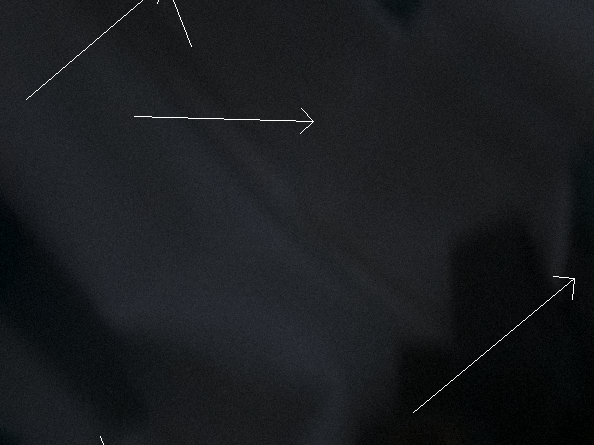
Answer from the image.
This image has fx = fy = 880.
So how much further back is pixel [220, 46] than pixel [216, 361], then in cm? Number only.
3.0
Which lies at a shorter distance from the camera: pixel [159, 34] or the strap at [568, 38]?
strap at [568, 38]
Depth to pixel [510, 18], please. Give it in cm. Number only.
10.9
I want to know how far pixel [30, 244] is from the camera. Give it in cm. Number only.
15.7
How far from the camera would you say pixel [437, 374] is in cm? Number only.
8.6
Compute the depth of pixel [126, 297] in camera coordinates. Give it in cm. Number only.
13.3
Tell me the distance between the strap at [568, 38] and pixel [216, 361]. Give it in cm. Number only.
6.3
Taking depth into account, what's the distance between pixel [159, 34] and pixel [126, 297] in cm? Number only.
5.0
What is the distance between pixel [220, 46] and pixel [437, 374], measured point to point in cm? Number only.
8.4
